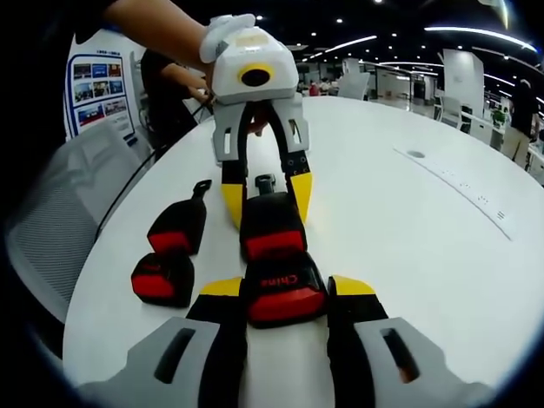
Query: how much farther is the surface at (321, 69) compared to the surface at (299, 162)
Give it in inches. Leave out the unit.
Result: 169.1
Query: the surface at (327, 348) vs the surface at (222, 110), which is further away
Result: surface at (222, 110)
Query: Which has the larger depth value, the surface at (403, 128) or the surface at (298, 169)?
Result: surface at (403, 128)
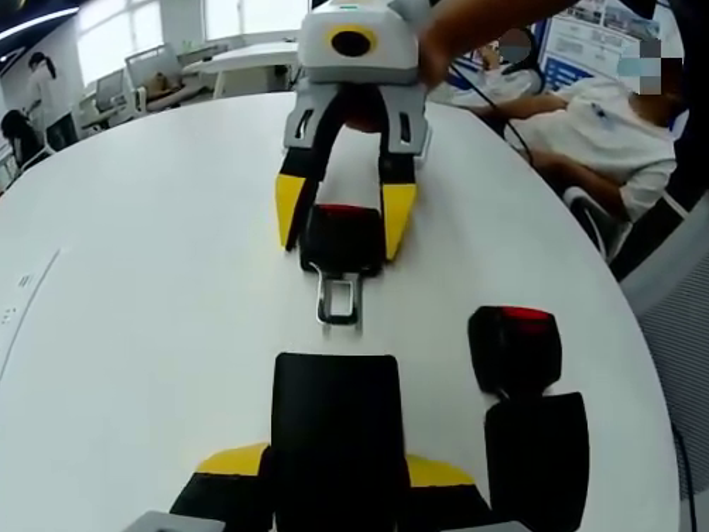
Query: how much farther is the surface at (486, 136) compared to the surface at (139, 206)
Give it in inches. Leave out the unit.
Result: 8.6
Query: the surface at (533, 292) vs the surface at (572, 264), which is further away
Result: surface at (572, 264)
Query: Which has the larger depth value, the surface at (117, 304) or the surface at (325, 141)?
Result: surface at (325, 141)
